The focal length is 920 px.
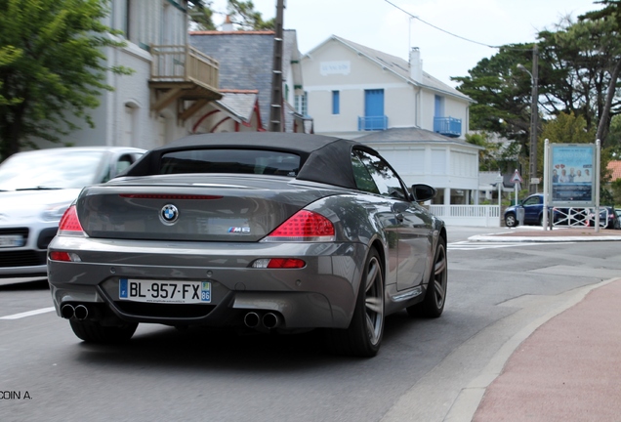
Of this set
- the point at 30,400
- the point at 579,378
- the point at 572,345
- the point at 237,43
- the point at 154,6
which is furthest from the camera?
the point at 237,43

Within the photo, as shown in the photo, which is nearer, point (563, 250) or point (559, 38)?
point (563, 250)

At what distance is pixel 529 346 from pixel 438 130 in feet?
175

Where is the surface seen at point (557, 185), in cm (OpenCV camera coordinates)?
(851, -89, 3184)

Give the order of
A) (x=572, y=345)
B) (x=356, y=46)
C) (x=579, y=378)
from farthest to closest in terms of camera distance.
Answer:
1. (x=356, y=46)
2. (x=572, y=345)
3. (x=579, y=378)

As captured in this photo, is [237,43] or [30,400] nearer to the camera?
[30,400]

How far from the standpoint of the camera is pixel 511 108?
65.9 metres

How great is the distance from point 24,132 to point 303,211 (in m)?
15.9

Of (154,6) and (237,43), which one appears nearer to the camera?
(154,6)

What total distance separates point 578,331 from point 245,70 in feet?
110

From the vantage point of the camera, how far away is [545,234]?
30141 millimetres

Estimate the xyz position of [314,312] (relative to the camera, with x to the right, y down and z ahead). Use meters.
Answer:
(0.03, 0.60, 5.51)

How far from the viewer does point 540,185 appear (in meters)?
68.4

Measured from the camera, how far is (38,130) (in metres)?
21.0

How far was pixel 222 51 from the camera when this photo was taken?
4028 cm

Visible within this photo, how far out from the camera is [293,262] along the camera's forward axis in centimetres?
538

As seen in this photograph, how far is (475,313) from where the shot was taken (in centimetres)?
920

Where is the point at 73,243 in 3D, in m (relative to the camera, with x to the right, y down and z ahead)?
(-1.47, 0.20, 5.71)

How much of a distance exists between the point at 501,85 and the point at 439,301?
59.3 meters

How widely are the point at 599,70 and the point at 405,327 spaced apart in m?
57.2

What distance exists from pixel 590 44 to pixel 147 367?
58.3 meters

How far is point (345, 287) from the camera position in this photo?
18.5 ft

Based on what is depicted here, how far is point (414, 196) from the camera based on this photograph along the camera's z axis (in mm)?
8227
